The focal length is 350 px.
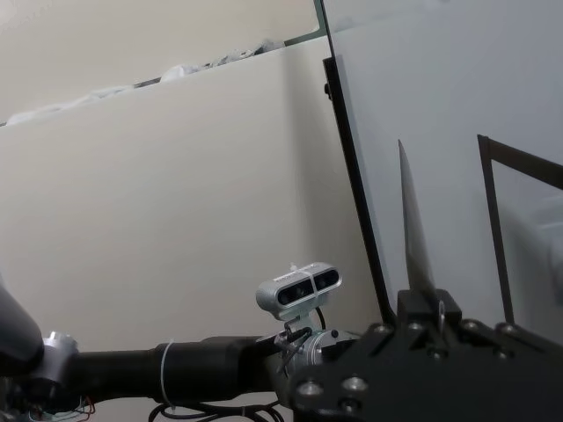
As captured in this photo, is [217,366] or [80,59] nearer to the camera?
[217,366]

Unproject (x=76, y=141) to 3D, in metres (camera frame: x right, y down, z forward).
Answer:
(-0.477, -0.170, 0.790)

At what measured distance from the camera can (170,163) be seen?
30.74 inches

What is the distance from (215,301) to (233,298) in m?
0.04

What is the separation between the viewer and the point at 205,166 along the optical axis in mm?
777

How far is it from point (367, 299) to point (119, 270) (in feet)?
1.90

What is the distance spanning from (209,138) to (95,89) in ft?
1.16

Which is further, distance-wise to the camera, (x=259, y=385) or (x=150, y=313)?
(x=150, y=313)

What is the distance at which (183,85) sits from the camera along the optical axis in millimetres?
767

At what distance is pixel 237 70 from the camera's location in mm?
755

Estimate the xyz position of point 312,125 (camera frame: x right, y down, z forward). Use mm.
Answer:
(63, -195, 754)

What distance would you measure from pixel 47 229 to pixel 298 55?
0.70 m

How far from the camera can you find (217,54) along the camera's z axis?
850mm

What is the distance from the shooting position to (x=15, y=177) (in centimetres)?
80.2

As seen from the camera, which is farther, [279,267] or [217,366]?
[279,267]

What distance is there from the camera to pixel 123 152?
78.5 cm

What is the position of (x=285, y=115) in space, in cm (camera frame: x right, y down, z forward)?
(0.4, -21.7, 75.6)

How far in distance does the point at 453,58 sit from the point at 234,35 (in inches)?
28.80

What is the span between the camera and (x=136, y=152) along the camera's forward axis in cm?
78.3

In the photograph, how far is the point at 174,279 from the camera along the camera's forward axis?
2.638 ft

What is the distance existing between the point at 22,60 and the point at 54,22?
0.13 meters
